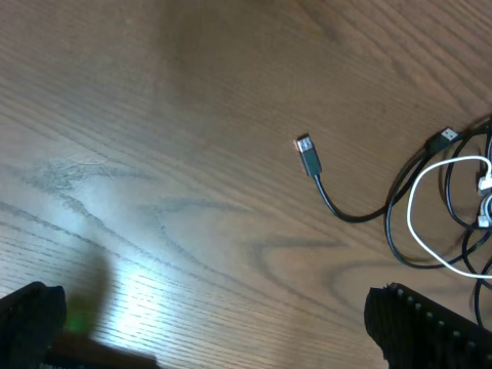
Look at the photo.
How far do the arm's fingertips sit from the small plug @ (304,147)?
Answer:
Approx. 259 mm
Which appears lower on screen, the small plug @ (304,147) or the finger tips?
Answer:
The finger tips
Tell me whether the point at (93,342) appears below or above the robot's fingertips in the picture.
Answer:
Below
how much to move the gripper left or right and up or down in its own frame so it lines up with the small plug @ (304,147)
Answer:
Right 86 mm / down 39 mm
